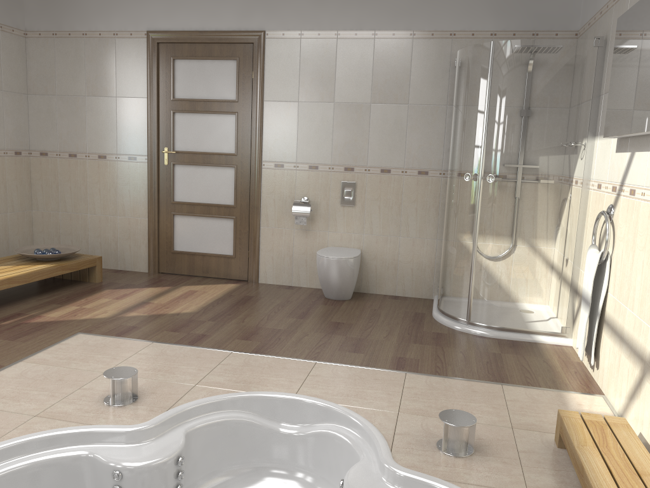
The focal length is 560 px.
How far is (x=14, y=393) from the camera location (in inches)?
103

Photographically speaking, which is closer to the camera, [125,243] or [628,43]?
[628,43]

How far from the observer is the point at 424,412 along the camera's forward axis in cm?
259

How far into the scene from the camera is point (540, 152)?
353cm

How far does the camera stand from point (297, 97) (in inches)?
184

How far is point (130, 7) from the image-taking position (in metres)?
4.87

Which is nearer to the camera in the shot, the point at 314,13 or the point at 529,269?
the point at 529,269

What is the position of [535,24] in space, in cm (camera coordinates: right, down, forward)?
(158, -164, 422)

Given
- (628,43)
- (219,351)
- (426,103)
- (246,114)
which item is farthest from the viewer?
(246,114)

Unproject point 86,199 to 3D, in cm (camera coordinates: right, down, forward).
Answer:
(-221, -41, 523)

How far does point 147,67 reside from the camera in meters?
4.89

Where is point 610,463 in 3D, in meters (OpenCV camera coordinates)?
(0.99, 0.76, 1.95)

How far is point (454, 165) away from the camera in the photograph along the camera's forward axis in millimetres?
3909

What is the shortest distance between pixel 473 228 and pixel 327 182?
1431 mm

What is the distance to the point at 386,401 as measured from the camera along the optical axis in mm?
2684

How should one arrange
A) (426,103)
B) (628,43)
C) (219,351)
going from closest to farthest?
(628,43) → (219,351) → (426,103)

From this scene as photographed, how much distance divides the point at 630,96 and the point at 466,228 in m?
1.43

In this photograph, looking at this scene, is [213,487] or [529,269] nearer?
[213,487]

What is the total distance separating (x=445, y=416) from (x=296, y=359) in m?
1.12

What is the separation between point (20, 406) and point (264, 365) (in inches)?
46.3

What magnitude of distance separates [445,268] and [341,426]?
182cm

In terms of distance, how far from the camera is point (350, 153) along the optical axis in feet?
15.3

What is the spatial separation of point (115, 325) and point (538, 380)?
2584 millimetres
